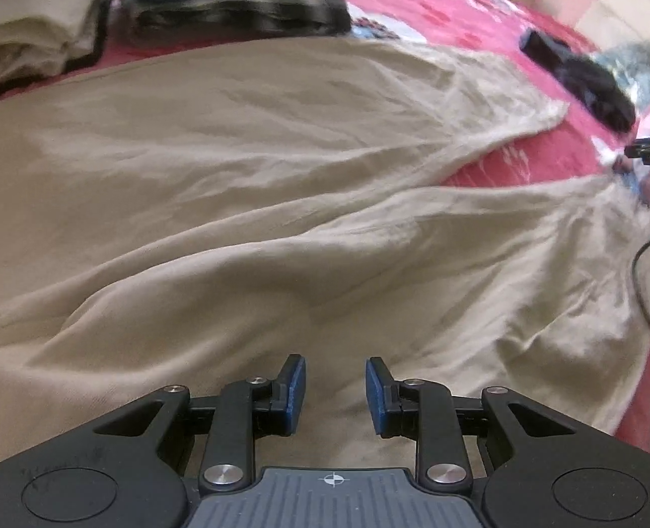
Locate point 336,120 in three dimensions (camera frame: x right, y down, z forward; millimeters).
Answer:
(8, -112, 279)

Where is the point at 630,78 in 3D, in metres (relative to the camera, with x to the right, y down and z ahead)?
(0.974, -0.614, 0.800)

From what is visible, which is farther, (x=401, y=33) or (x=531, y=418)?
(x=401, y=33)

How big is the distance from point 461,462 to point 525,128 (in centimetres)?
41.3

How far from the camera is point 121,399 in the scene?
0.124 metres

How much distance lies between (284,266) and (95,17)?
0.328 meters

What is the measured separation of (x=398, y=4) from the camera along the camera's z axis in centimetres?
54.2

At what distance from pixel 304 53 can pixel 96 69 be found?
7.77 inches

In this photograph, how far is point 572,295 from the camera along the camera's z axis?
0.244 meters

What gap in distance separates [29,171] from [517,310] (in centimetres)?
32.3

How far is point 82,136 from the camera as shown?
20.2 cm

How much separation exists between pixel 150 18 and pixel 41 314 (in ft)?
0.928

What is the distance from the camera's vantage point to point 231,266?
17.2 centimetres

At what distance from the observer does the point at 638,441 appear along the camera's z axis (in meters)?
0.203

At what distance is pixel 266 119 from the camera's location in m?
0.257

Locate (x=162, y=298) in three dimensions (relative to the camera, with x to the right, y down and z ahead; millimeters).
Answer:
(-72, 15, 156)

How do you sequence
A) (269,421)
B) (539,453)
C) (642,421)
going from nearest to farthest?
1. (539,453)
2. (269,421)
3. (642,421)

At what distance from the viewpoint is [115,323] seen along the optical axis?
143 mm

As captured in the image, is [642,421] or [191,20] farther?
[191,20]

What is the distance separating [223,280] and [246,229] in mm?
37

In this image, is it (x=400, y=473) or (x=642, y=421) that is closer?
(x=400, y=473)

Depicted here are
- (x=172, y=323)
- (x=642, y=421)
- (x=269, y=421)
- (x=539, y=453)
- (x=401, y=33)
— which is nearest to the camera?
(x=539, y=453)

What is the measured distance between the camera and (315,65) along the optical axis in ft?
1.041
